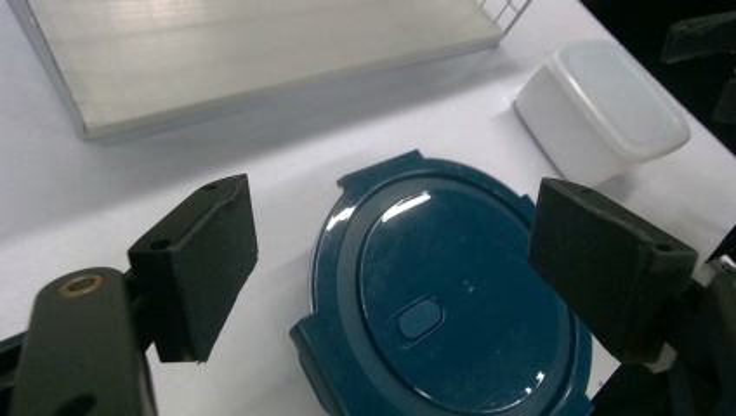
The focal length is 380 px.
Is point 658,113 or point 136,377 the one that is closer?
point 136,377

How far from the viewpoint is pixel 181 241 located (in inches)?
2.80

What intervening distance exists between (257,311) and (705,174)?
0.523 metres

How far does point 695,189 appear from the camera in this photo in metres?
0.418

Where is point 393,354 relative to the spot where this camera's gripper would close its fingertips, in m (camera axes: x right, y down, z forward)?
(0.006, 0.065, 0.046)

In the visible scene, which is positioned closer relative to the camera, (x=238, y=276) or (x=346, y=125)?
(x=238, y=276)

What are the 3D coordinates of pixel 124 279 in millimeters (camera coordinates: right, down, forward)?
(-45, 13, 69)

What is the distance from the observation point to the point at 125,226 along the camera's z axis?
20.7 cm

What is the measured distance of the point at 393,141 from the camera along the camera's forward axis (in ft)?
0.988

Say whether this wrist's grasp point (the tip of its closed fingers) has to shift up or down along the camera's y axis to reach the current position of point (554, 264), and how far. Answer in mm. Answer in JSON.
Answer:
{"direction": "down", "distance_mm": 19}

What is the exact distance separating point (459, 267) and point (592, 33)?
50.1 centimetres

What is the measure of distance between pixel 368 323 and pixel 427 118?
0.218 m

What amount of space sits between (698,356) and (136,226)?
237 mm

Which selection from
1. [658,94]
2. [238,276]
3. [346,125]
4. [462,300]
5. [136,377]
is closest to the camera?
[136,377]

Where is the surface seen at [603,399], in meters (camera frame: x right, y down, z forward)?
(0.161, 0.131, 0.255)

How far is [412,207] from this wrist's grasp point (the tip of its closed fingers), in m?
0.086

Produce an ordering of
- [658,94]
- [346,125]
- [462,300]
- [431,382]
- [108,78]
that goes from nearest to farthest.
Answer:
[431,382] < [462,300] < [108,78] < [346,125] < [658,94]

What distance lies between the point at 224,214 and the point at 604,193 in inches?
15.06

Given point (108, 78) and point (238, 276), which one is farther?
point (108, 78)

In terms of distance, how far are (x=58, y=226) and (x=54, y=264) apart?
0.83 inches

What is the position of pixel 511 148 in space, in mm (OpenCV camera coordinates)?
(132, -56, 347)

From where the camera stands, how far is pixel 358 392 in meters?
0.144

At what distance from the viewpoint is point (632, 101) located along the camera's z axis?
32.5 cm

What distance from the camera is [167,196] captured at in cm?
22.2

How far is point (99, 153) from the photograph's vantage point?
0.220m

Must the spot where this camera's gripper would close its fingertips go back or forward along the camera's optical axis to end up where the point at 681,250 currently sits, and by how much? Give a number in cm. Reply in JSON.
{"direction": "back", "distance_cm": 3.7}

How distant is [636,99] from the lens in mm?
328
